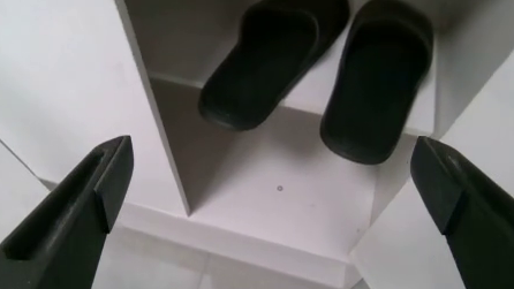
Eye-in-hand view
The physical width of the black slippers comes out to eight centimetres.
